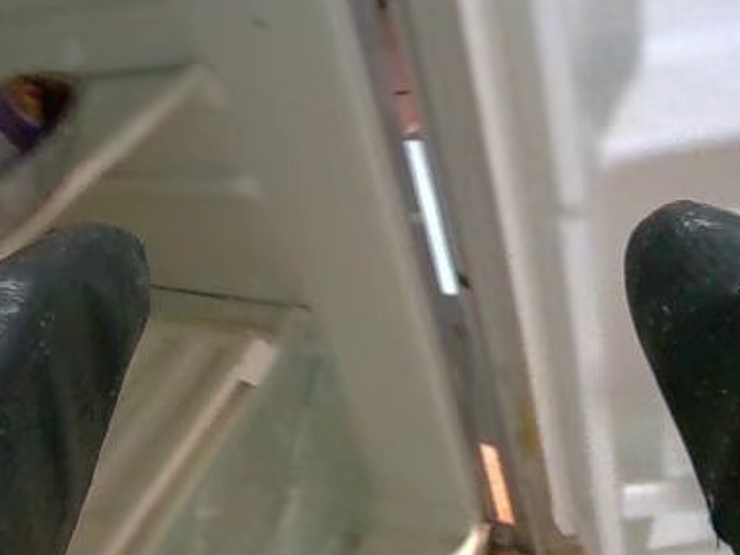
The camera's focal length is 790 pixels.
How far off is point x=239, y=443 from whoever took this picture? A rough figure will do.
49 centimetres
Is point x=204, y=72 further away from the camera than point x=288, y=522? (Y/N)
N
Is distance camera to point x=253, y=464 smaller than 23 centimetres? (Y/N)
N
